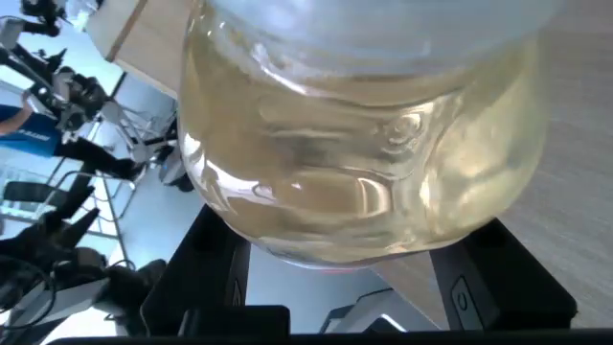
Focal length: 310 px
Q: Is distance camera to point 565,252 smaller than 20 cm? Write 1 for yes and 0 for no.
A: 0
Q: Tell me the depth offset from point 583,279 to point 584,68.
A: approx. 6.2 cm
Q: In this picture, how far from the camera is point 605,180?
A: approx. 29.5 cm
